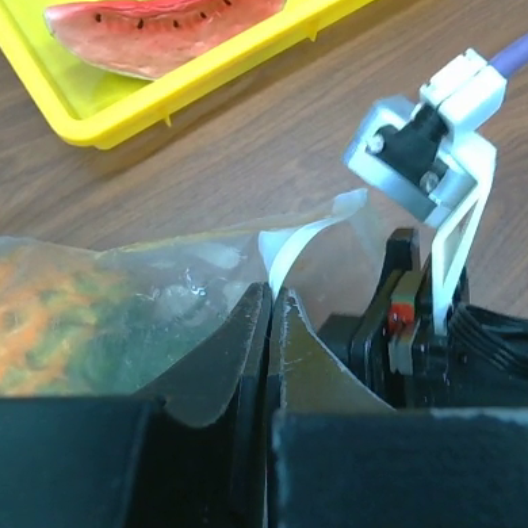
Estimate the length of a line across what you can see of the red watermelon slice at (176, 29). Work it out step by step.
Real size ≈ 13.7 cm
Edge pixels: (68, 49), (277, 11)
Apparent size = √((277 - 68)² + (49 - 11)²) = 212 px
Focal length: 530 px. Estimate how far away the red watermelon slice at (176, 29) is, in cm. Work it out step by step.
Depth = focal length × real size / apparent size = 530 × 13.7 / 212 = 34.2 cm
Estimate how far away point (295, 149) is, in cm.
38.0
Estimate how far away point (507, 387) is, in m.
0.16
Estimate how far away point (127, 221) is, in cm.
35.2
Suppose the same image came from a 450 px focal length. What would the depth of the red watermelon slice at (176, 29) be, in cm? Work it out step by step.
Depth = focal length × real size / apparent size = 450 × 13.7 / 212 = 29.1 cm
